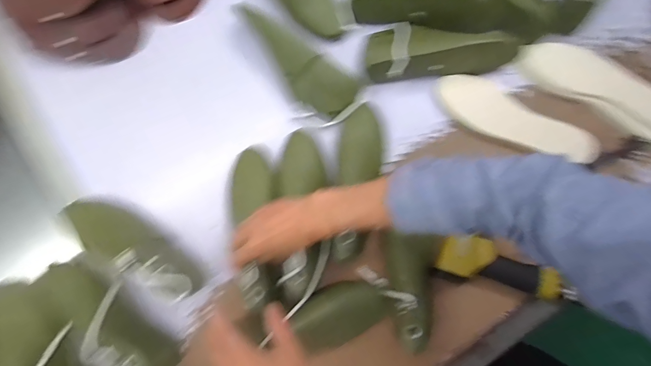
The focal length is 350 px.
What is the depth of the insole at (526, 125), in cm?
57.3
